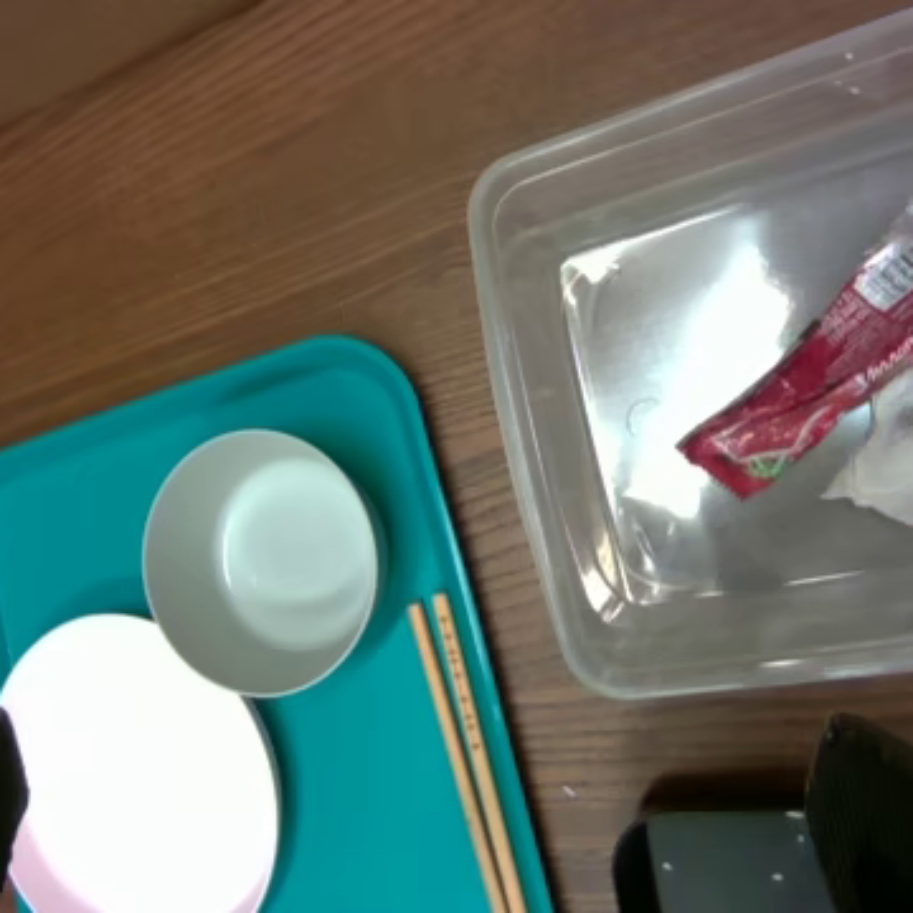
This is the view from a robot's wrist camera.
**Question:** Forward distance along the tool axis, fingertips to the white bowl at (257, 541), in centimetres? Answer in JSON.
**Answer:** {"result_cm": 28.9}

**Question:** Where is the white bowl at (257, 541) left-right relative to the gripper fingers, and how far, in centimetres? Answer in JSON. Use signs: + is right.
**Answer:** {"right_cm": -8.0}

